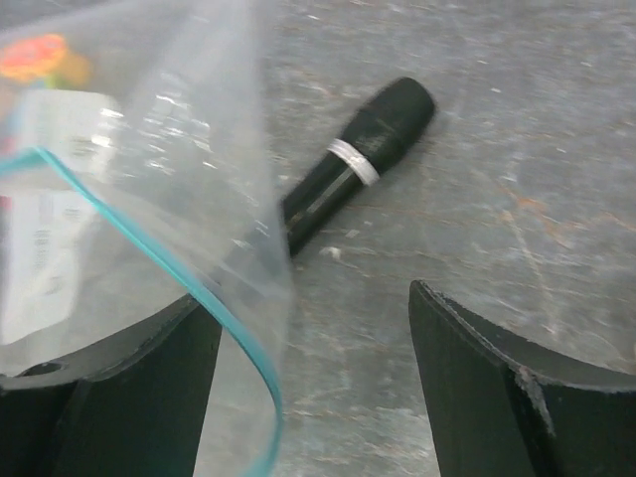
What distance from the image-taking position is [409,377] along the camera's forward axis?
10.41 inches

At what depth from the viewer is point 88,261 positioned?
0.33 meters

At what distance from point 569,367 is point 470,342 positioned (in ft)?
0.06

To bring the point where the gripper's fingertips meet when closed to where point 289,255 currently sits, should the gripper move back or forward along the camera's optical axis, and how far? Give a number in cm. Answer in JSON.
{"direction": "forward", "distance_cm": 14.6}

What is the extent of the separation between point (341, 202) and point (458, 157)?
90 millimetres

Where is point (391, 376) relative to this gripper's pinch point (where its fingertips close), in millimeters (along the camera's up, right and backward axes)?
(-68, 46, -117)

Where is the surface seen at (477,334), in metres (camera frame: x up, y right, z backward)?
(-0.021, 0.035, -0.094)

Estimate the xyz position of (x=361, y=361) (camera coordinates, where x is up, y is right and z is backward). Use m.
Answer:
(-0.078, 0.028, -0.273)

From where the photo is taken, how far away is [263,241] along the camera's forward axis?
0.30 metres

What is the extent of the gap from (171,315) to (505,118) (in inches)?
10.88

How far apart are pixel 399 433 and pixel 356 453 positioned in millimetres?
29

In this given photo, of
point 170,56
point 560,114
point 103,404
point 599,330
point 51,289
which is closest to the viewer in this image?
point 103,404

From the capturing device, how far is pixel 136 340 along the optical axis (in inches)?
3.57

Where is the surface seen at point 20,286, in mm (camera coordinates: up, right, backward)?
(-38, -233, -335)

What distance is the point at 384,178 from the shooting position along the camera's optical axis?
0.998 feet

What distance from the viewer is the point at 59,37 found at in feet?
1.19

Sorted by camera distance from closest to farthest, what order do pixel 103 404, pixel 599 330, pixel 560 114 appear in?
pixel 103 404
pixel 599 330
pixel 560 114

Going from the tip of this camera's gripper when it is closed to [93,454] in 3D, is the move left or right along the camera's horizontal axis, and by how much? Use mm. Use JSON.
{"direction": "left", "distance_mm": 33}

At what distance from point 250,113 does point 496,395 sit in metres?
0.31

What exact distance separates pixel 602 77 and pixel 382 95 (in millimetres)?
157

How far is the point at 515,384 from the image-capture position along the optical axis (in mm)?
67

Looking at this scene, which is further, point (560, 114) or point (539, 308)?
point (560, 114)

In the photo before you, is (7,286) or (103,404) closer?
(103,404)

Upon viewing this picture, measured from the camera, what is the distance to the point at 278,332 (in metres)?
0.29

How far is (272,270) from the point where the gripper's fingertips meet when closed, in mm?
150

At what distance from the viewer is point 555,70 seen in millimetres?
304

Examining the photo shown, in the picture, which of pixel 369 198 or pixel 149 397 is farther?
pixel 369 198
